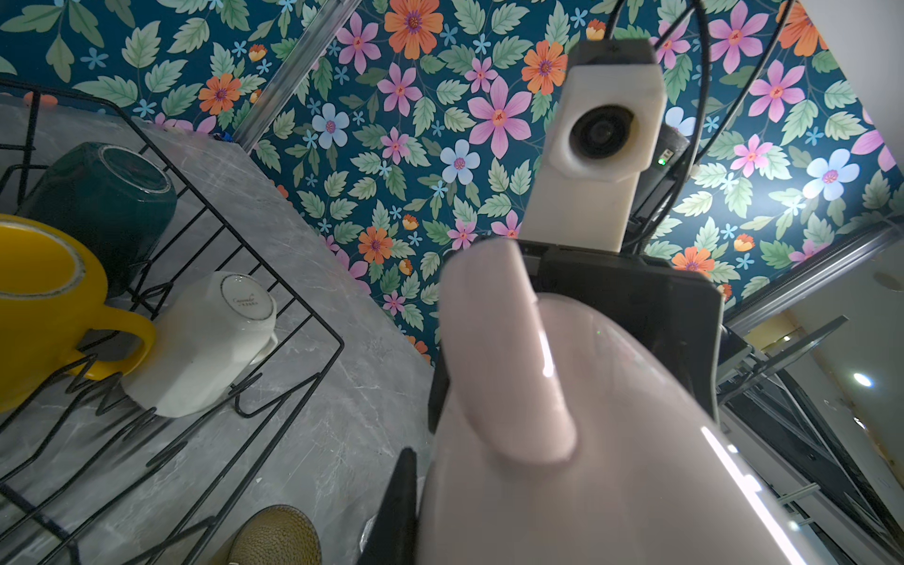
The white mug located at [214, 328] is on the left or the right of the end effector?
=> Left
fingertips to the white mug located at [214, 328], forward component along the approach axis only? Use centimeters. Say it as you would aloud.
=> Fourteen centimetres
In the tool frame, what's the up-or-down component of the offset to the dark green mug located at [101, 195] from the tool axis? Use centimeters. Say it as you would aloud.
=> Up four centimetres
fingertips to the dark green mug located at [101, 195], forward component along the approach axis only? Use centimeters. Say it as you would aloud.
=> Seventeen centimetres
hmm, the dark green mug located at [101, 195]... left of my hand or right?
=> Left
Would the hand remain short of the black rack located at [146, 426] following a 20 centimetres forward move along its axis? Reply YES or NO.
=> NO
Left/right offset of the black rack located at [146, 426] with respect to the end effector? Use centimeters. Say it as you would aloud.
=> Left twenty-four centimetres
